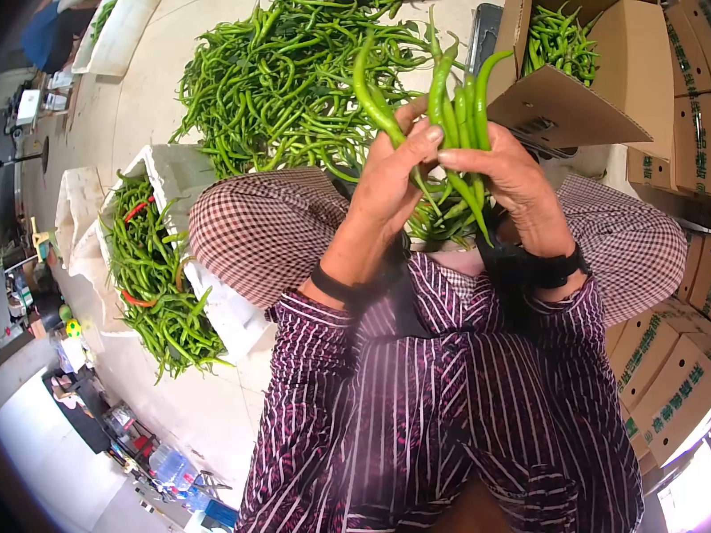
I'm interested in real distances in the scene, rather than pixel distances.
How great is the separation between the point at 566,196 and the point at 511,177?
277 millimetres

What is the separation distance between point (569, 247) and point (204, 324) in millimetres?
753

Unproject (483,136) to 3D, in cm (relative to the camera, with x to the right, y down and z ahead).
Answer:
(12.4, -12.7, 22.3)

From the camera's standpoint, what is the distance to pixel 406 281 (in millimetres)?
367

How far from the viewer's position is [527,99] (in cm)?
27.8

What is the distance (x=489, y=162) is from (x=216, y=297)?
2.037 feet

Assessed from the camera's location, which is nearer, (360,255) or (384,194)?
(384,194)

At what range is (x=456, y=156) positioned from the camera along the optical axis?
22.3cm

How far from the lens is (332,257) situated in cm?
28.3

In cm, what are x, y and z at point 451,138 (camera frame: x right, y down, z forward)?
(9.1, -12.2, 23.0)

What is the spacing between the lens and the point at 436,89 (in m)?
0.20

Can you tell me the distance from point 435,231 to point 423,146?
435mm

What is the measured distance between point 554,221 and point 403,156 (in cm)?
16.6

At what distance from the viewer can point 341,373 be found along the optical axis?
32.6 centimetres

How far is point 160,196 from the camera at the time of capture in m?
0.50

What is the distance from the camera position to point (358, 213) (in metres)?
0.26

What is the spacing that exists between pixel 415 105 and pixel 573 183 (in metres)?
0.35

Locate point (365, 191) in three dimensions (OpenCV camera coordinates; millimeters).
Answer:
(9, -68, 242)

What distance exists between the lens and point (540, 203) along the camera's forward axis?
215 mm
